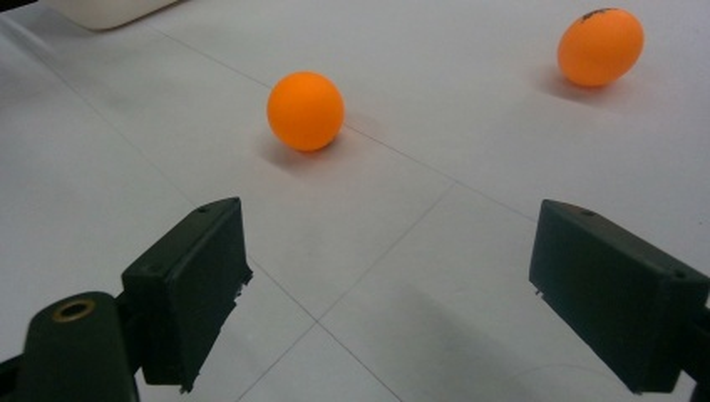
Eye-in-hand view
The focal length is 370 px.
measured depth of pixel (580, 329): 0.081 metres.
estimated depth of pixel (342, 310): 0.139 metres.
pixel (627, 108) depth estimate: 0.201 metres.
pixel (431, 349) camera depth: 0.126 metres.
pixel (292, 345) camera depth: 0.131 metres.
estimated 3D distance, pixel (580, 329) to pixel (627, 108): 0.176 metres.
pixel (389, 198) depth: 0.174 metres.
